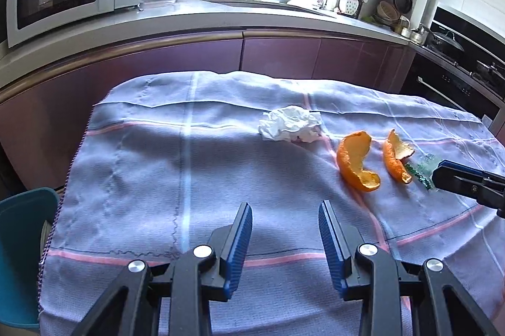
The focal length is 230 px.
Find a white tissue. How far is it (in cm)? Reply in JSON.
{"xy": [289, 124], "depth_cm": 22.2}
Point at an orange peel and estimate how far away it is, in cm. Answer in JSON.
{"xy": [355, 145], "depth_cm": 24.0}
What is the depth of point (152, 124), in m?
0.208
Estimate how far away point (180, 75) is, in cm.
30.0
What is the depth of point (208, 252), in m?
0.076
